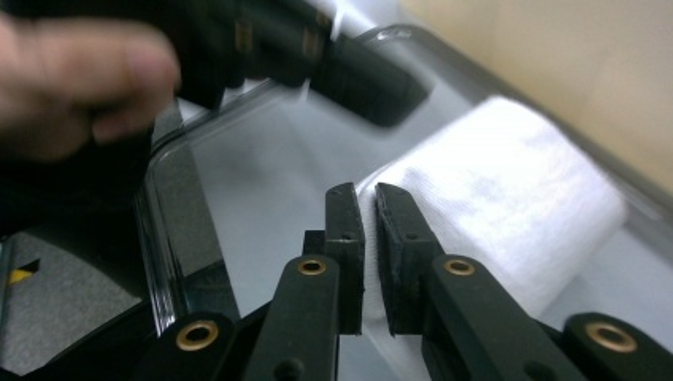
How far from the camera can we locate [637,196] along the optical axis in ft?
0.46

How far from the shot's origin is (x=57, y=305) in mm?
950

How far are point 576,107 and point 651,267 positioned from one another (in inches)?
2.79

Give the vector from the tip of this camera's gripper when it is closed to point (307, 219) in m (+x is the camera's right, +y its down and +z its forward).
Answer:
(-0.022, 0.005, 0.054)

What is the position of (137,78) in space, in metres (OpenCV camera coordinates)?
(-0.052, -0.029, 0.089)

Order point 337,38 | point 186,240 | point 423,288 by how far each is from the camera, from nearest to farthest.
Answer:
1. point 423,288
2. point 337,38
3. point 186,240

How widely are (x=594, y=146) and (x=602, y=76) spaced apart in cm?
3.3

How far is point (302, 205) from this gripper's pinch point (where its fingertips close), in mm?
64

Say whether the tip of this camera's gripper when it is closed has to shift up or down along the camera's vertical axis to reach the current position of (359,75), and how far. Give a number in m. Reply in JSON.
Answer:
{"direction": "up", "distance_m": 0.048}

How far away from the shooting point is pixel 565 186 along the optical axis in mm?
88

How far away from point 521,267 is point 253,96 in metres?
0.19

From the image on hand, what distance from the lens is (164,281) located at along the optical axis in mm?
160

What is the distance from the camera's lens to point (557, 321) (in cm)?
11.7

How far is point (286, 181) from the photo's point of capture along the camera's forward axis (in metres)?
0.18

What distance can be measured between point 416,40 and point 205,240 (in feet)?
0.59

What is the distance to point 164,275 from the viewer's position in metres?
0.16

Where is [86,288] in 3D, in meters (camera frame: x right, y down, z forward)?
(-0.703, 0.274, 0.966)

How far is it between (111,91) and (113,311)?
1.03 meters

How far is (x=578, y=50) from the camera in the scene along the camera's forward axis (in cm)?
13.6

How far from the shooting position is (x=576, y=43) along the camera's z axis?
0.14 metres

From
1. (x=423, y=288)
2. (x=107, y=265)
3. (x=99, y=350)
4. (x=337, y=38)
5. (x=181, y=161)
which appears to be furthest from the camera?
(x=107, y=265)

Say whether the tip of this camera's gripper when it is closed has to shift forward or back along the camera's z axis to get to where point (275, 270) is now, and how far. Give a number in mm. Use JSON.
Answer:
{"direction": "forward", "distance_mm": 42}

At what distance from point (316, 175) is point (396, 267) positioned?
0.364 feet

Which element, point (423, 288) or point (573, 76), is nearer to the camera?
point (423, 288)

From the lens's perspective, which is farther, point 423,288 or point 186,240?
point 186,240

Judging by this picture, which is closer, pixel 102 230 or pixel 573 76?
pixel 573 76

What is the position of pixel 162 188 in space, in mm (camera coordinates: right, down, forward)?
(-98, -2, 195)
